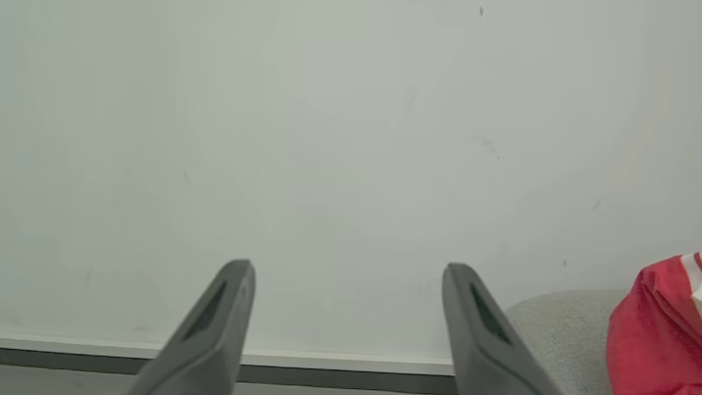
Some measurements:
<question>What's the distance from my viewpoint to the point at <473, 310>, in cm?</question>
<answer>Approx. 9.3 cm</answer>
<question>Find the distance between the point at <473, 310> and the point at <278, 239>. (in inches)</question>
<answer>Approx. 25.8 in</answer>
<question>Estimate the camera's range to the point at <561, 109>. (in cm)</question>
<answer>Approx. 62.6 cm</answer>
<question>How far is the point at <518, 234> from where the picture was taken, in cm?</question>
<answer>Approx. 68.6 cm</answer>
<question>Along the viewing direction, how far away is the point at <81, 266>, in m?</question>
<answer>Approx. 0.789 m</answer>
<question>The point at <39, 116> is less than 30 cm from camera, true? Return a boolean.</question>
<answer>False</answer>
